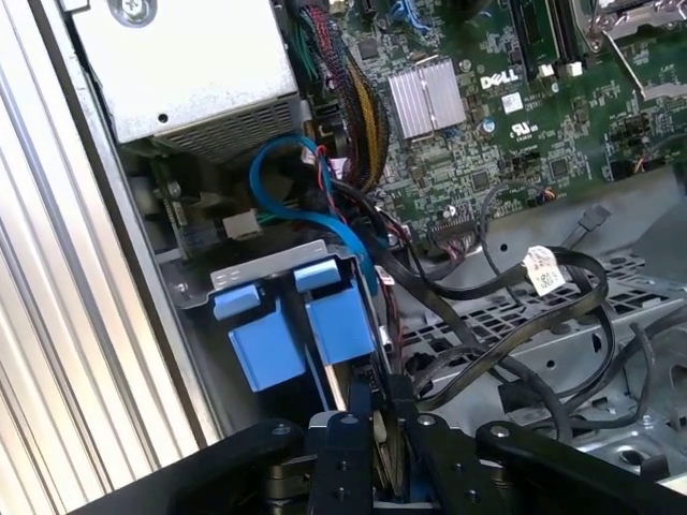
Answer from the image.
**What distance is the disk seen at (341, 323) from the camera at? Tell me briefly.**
About 16.2 cm from the camera.

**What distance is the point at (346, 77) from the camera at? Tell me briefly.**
Around 20.5 cm.

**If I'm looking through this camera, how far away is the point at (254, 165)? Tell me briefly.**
21.1 cm from the camera.

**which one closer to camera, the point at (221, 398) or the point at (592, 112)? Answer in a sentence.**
The point at (221, 398) is closest.

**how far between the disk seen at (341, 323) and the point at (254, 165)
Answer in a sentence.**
The distance is about 9.7 cm.

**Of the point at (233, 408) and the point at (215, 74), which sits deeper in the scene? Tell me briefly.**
Probably the point at (233, 408).

